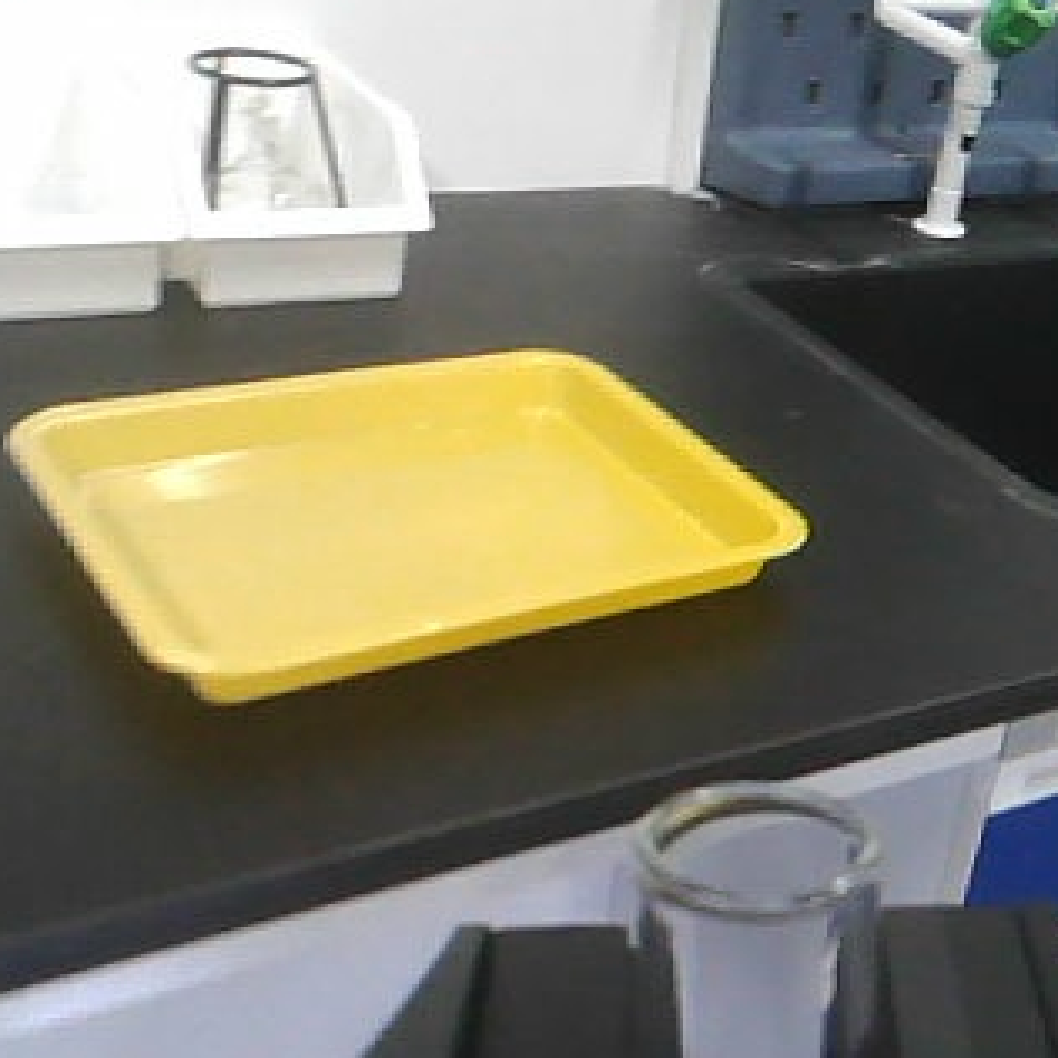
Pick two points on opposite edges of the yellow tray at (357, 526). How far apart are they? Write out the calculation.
Actual size ~ 33.6 cm
Edge pixels: (83, 561), (747, 478)
Size in pixels = sqrt((747 - 83)**2 + (561 - 478)**2) = 669 px
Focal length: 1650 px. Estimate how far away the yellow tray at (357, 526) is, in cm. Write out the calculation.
Distance from the camera = focal length * actual size / size in pixels = 1650 * 33.6 / 669 = 82.9 cm
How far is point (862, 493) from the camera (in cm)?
97.2
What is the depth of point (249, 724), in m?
0.699
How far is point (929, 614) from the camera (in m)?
0.860
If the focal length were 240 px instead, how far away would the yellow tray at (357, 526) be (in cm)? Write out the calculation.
Distance from the camera = focal length * actual size / size in pixels = 240 * 33.6 / 669 = 12.1 cm
